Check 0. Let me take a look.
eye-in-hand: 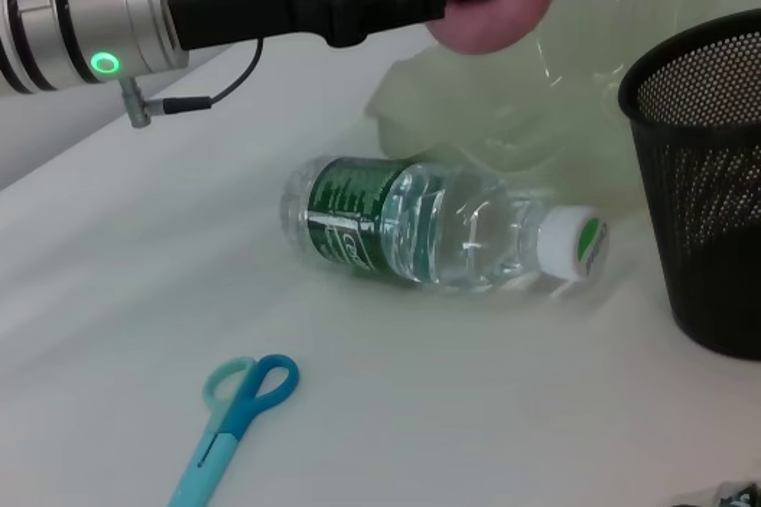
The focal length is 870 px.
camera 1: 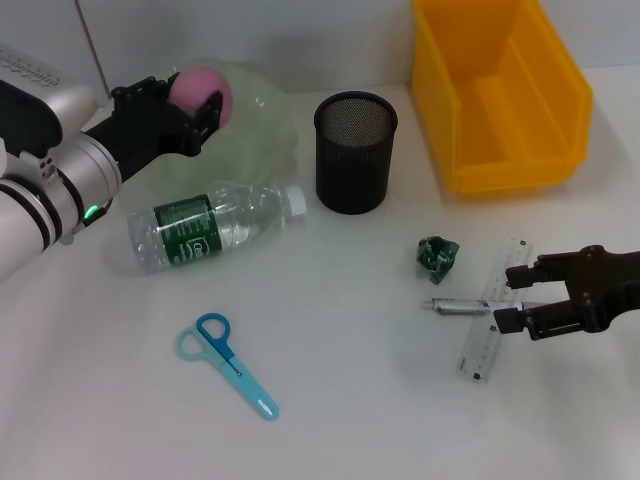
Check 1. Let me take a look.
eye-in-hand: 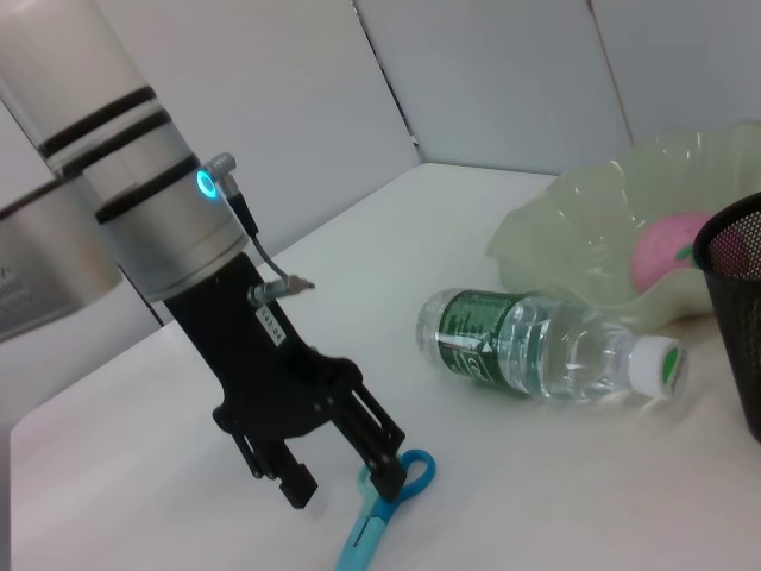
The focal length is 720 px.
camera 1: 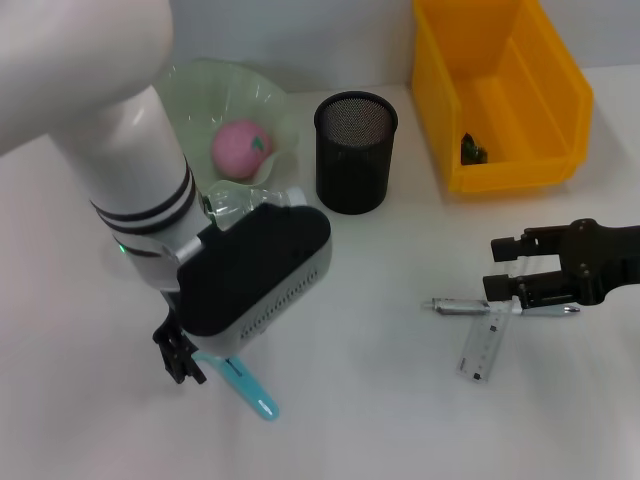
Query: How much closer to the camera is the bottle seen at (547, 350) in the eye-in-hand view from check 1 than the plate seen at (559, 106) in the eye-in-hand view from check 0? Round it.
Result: 12cm.
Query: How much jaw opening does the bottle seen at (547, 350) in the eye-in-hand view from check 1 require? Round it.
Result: 6cm.
